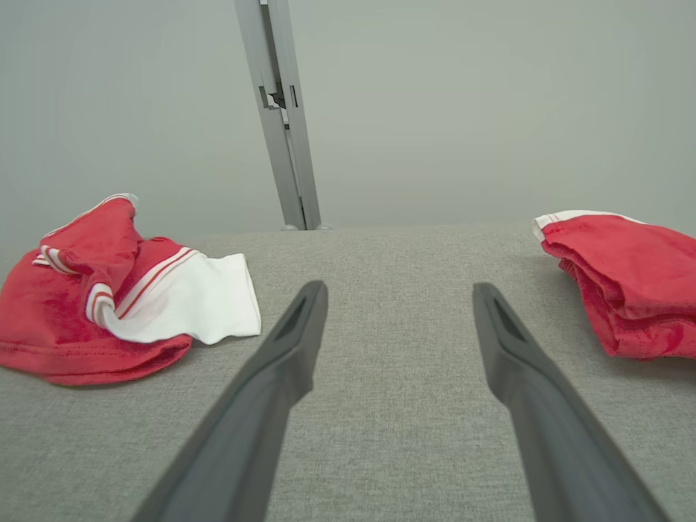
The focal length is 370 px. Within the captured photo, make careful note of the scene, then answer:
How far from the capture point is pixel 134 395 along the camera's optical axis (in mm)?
252

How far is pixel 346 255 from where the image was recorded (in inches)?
15.00

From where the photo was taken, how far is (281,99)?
0.66 metres

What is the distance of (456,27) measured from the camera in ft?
1.87

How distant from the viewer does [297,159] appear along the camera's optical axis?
0.71 m

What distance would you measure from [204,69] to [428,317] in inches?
23.56

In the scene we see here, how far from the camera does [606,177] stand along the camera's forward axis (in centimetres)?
66.1

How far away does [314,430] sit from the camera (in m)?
0.21

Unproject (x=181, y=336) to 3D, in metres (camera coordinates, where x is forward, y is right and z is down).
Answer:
(0.268, -0.114, 0.053)

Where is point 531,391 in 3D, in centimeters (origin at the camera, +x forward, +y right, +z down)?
(7.0, 3.7, 2.6)

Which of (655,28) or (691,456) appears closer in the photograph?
(691,456)

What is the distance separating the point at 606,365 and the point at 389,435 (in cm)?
15.1

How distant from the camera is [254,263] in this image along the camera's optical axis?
383 mm

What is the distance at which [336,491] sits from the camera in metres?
0.18

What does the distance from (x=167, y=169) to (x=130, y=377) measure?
58.0cm

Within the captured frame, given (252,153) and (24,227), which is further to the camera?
(24,227)

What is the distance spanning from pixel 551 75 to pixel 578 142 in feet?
0.44

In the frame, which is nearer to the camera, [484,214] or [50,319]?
[50,319]

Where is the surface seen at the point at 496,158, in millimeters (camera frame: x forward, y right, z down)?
(666, 277, -191)

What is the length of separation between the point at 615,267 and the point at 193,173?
720 millimetres

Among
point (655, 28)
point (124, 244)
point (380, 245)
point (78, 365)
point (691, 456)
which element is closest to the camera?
point (691, 456)

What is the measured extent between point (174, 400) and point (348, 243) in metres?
0.23

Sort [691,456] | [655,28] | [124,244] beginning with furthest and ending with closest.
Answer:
[655,28] > [124,244] > [691,456]
